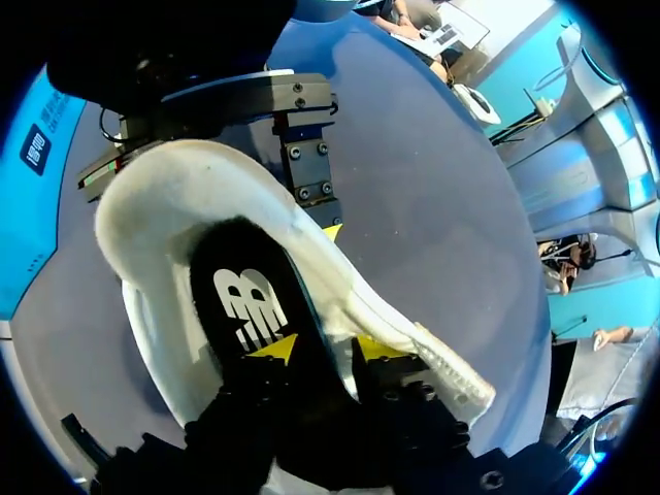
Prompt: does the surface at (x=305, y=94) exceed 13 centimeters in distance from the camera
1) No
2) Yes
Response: 1

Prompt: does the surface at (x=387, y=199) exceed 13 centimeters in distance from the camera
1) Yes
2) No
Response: 1

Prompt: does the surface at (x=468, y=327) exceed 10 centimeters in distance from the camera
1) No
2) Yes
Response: 2

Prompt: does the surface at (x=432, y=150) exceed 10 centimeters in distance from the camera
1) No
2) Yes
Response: 2

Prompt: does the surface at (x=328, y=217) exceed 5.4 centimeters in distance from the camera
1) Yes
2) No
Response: 1

